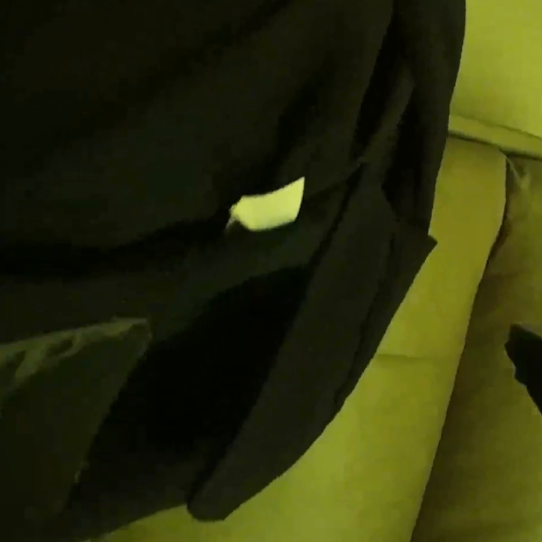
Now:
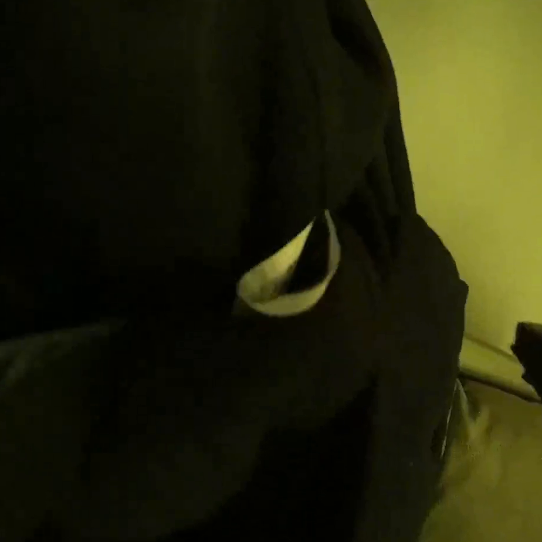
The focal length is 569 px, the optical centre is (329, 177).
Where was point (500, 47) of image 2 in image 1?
out of view
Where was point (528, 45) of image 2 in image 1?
out of view
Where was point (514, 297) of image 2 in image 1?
[527, 106]
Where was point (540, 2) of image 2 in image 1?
out of view
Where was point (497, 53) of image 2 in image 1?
out of view
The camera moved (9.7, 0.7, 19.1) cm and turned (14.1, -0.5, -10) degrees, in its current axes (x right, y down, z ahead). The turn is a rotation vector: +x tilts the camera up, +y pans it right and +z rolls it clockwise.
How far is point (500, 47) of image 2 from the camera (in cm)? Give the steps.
In image 1: out of view, so can't triangulate
Depth ~ 115.8 cm
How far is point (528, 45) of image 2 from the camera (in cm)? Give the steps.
In image 1: out of view, so can't triangulate
Depth ~ 115.1 cm
